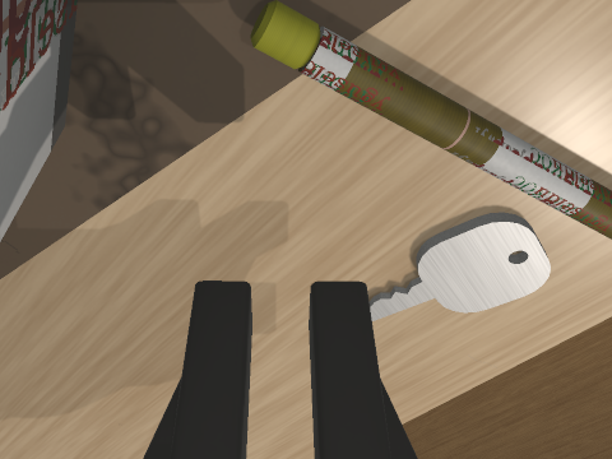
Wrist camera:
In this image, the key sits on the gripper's right.
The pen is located 41 millimeters from the end effector's fingertips.
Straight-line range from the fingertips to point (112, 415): 110 millimeters.
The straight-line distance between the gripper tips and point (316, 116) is 36 millimeters.
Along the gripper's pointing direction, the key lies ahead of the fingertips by 27 millimeters.
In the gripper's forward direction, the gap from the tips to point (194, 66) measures 31 millimeters.
